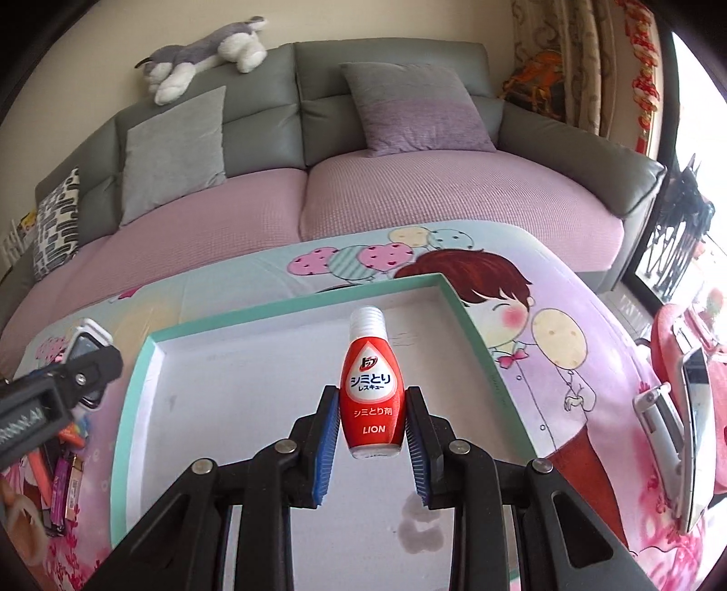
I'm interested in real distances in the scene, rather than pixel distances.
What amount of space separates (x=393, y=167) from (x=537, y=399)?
1.817 ft

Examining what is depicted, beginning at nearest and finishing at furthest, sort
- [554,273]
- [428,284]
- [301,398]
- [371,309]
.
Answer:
[371,309]
[301,398]
[428,284]
[554,273]

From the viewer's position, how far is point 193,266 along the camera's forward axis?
0.377 metres

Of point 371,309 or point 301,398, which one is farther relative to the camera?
point 301,398

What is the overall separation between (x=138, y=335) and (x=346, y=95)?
90.7cm

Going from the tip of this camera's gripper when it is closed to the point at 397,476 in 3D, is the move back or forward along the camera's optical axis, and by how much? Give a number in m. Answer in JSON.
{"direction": "forward", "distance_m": 0.025}

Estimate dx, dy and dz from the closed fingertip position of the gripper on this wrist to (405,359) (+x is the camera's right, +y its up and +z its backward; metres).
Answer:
(0.028, 0.007, -0.085)

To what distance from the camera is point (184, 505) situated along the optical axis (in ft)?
0.167

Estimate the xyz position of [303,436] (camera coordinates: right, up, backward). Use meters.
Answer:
(-0.021, -0.038, -0.085)

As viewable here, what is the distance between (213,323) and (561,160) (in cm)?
94.0

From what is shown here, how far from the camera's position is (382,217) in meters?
0.421

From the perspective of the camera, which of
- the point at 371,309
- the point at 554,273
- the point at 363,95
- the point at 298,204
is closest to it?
the point at 371,309

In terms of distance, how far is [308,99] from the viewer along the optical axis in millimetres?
718

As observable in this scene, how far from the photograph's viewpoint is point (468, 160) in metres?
0.595

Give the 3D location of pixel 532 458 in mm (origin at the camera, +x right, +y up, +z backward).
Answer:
(96, -80, -129)

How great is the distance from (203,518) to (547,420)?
204 millimetres

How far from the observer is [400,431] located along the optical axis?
0.102 meters

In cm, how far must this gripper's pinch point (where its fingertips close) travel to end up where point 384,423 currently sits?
2.9

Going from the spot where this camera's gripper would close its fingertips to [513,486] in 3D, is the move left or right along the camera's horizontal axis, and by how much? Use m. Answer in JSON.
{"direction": "right", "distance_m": 0.041}

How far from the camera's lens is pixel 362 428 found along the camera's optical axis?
0.100 m

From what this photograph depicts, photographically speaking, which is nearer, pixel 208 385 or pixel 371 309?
pixel 371 309

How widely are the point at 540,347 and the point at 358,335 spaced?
16.6 centimetres

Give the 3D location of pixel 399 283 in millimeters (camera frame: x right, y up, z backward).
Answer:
(26, 32, -235)

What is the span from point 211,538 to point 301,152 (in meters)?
0.966

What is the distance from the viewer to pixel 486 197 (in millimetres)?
445

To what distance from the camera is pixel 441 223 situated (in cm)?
36.6

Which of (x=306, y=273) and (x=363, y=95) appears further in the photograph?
(x=363, y=95)
